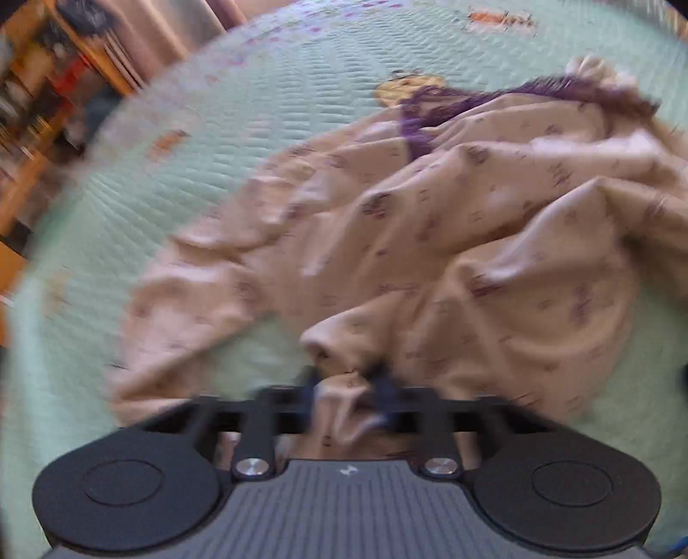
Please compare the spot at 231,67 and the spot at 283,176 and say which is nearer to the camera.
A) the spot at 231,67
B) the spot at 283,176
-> B)
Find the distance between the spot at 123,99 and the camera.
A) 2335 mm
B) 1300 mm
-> B)
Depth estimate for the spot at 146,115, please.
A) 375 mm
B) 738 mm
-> B)
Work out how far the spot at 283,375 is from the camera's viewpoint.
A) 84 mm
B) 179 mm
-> B)
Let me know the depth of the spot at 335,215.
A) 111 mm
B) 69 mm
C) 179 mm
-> C)
